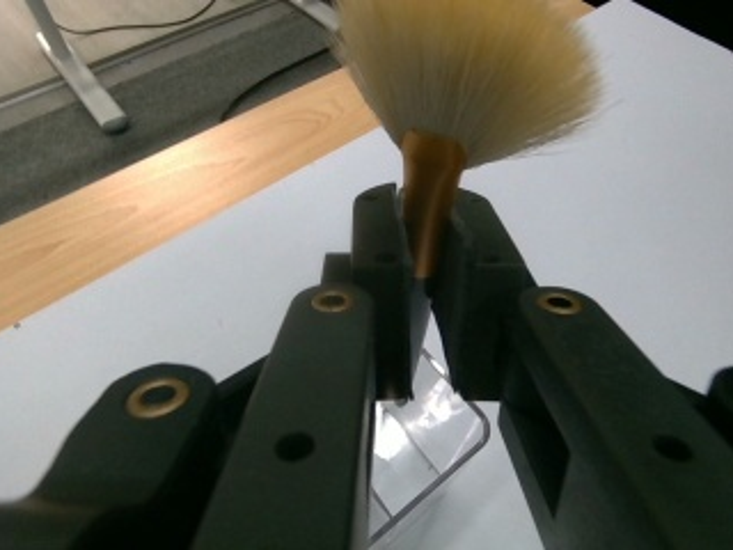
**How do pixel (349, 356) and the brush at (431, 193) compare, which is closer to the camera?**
pixel (349, 356)

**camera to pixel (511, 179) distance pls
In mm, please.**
347

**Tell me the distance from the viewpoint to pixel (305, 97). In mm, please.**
430

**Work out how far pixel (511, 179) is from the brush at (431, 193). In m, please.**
0.270

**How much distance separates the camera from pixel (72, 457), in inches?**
2.2

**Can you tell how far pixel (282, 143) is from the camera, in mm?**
396

